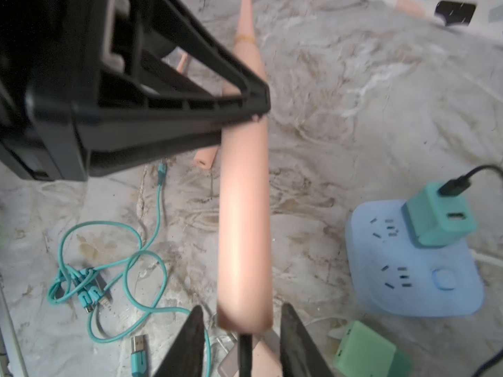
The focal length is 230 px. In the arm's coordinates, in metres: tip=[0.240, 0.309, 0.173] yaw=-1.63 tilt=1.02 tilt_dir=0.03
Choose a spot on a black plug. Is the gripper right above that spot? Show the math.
Black plug: pixel (244, 350)
Going straight down, the gripper lands at: (246, 317)
Offset right in the picture: about -0.001 m
Offset up in the picture: about -0.010 m
Picture right, in the arm's axes = (cos(yaw), sin(yaw)) = (cos(-1.63), sin(-1.63)) = (-0.059, -0.998)
Picture up, in the arm's axes = (-sin(yaw), cos(yaw)) = (0.998, -0.059)
Move = offset right * picture right + offset up * picture up = -0.001 * (-0.059, -0.998) + (-0.010) * (0.998, -0.059) = (-0.010, 0.002) m
Goal = tip + move = (0.240, 0.309) + (-0.010, 0.002) = (0.230, 0.311) m
Distance to move = sqrt((-0.010)^2 + 0.002^2) = 0.010 m
Lined up (within 0.02 m)? 0.010 < 0.02, so yes
